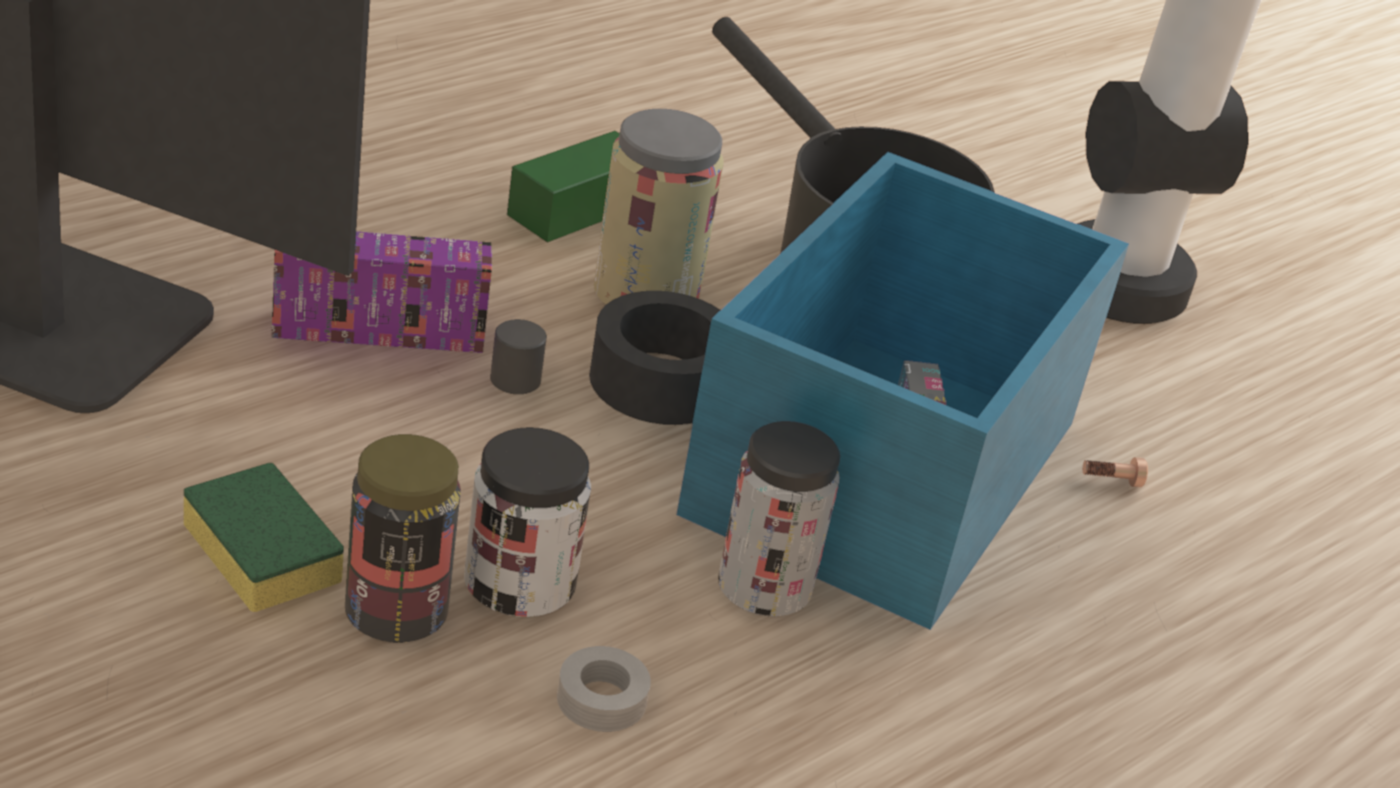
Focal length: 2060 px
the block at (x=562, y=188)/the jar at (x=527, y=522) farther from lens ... block
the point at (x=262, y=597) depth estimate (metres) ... 1.32
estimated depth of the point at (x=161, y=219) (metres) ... 1.68
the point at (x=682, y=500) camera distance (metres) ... 1.46
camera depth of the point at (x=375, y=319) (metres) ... 1.57
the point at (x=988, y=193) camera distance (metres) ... 1.57
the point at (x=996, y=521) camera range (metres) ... 1.48
